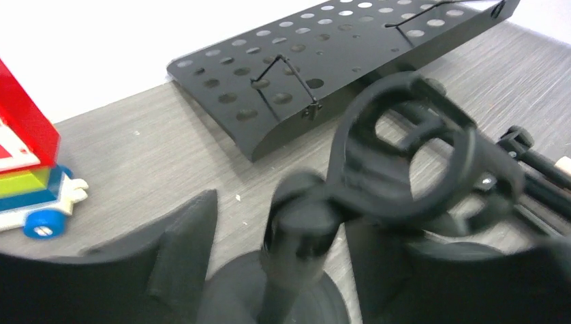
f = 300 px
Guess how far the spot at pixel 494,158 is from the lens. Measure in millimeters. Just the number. 74
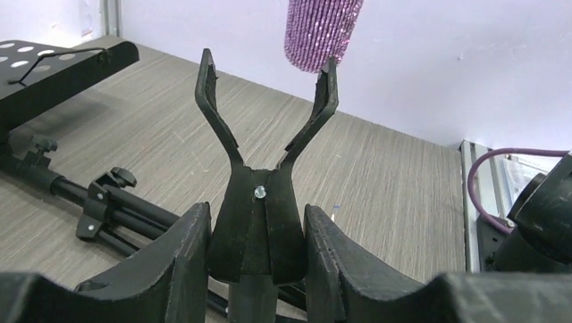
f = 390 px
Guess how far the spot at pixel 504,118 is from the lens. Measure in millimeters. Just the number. 631
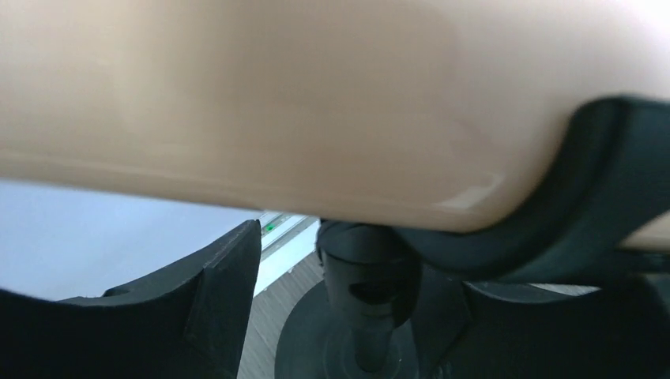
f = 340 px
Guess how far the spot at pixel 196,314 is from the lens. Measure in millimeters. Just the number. 80
